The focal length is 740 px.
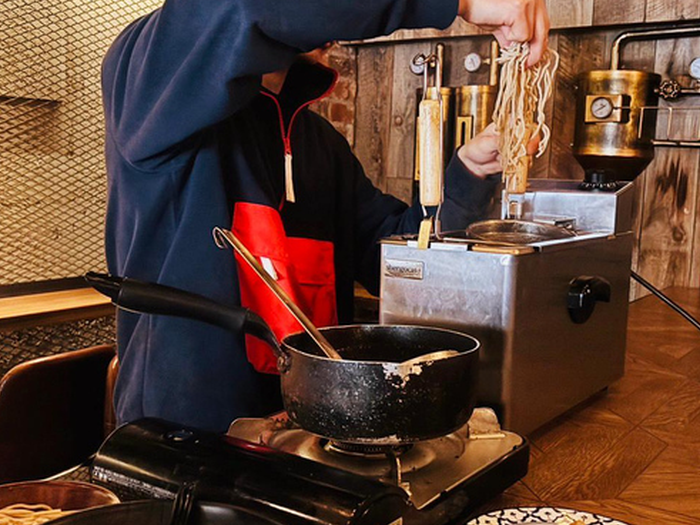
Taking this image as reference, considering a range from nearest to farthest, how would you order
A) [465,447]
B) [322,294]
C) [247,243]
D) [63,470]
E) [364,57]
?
[465,447], [247,243], [322,294], [63,470], [364,57]

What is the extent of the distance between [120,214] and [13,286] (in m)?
1.56

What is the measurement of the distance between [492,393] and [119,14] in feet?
7.85

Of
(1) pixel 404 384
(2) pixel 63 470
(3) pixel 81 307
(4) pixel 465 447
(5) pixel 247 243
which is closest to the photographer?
(1) pixel 404 384

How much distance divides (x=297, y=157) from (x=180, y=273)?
1.36 ft

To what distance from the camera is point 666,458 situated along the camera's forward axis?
3.00 feet

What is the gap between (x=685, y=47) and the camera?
8.28ft

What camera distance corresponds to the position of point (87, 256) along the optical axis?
110 inches

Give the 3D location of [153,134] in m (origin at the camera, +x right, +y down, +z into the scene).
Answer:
(-0.26, -0.17, 0.96)

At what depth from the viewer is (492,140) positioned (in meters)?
1.29

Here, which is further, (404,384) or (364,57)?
(364,57)

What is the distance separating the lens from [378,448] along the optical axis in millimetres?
715

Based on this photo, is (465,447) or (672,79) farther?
(672,79)

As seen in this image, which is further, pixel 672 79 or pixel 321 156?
pixel 672 79

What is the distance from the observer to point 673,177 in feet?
8.53

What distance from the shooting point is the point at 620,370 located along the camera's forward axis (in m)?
1.18

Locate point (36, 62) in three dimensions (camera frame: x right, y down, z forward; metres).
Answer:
(-1.09, -0.70, 2.55)

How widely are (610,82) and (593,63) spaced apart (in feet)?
1.18

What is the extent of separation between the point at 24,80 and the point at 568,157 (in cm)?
197

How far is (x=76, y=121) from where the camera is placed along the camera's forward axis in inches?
106

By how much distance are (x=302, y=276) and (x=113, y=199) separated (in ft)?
1.17

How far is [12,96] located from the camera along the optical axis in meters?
2.51

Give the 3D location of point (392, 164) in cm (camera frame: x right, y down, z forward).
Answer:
(18, -41, 311)
